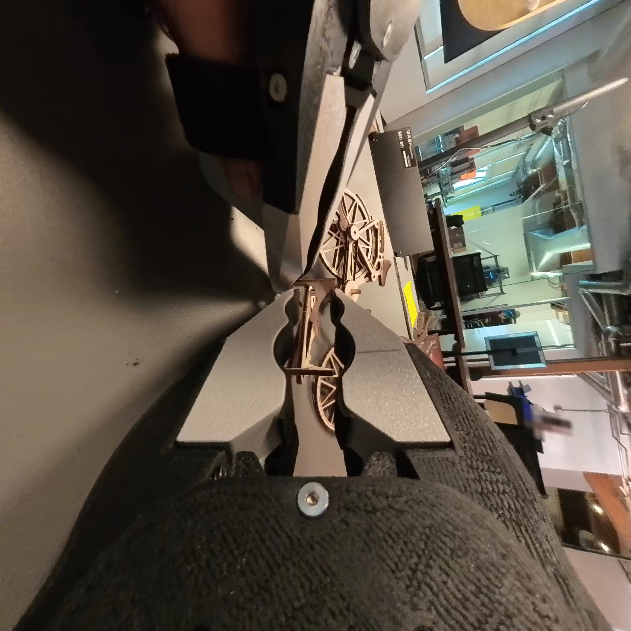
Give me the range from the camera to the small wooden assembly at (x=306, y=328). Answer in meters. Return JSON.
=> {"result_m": 0.138}
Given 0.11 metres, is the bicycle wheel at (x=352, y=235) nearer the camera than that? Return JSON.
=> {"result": false}
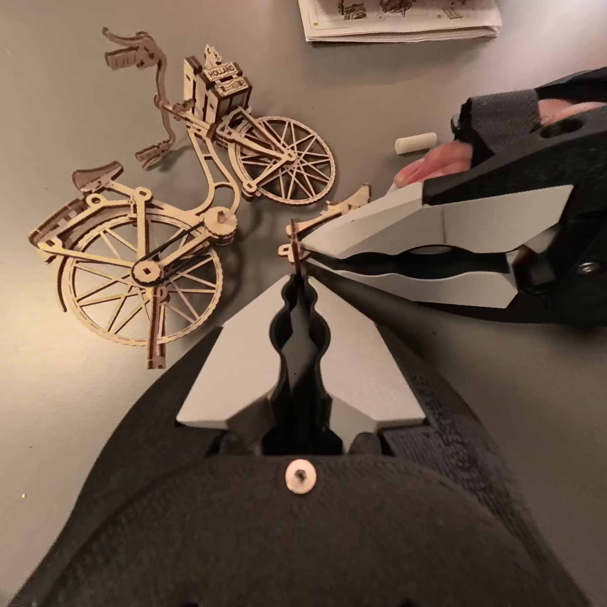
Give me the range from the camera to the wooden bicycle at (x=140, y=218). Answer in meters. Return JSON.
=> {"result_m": 0.124}
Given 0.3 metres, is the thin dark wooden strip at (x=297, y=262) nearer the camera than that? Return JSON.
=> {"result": true}
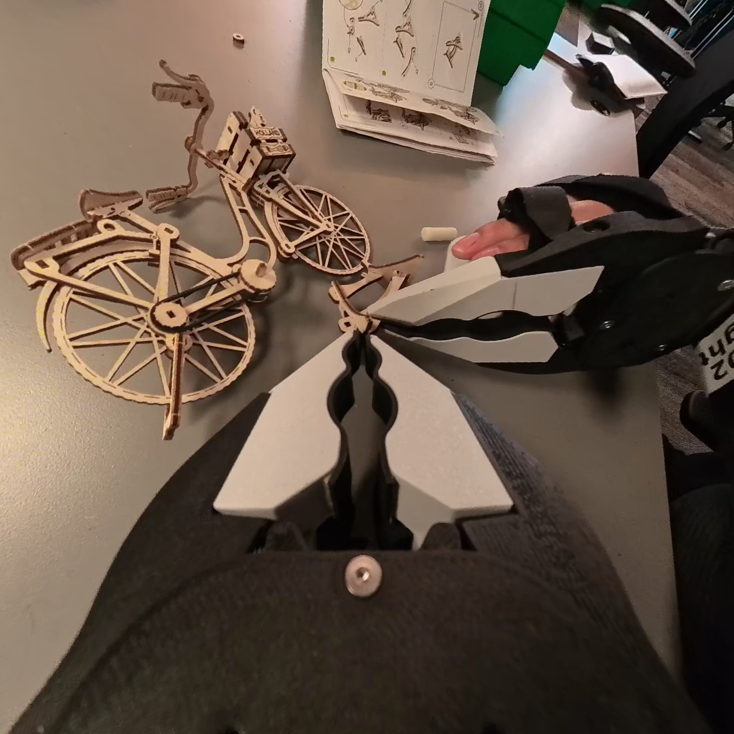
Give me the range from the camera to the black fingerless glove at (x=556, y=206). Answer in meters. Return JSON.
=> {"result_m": 0.137}
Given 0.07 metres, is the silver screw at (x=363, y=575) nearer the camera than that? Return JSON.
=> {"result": true}
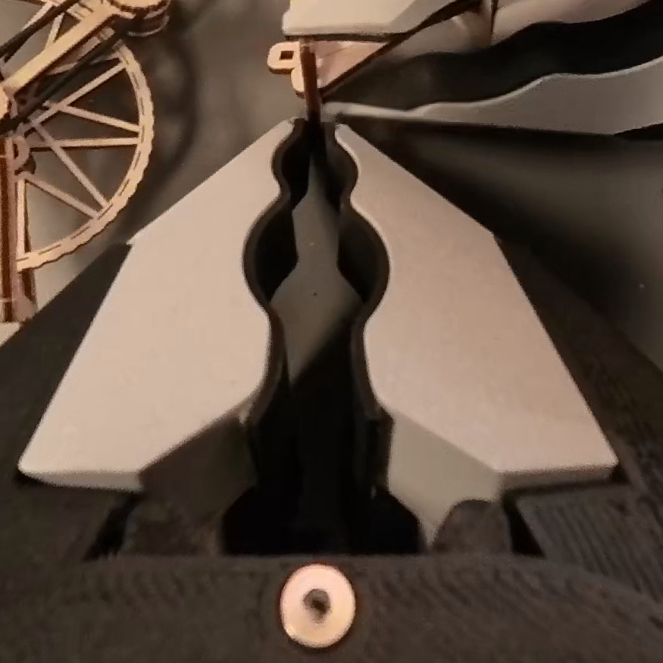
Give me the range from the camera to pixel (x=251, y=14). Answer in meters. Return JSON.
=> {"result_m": 0.149}
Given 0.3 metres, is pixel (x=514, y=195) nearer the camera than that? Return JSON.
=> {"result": true}
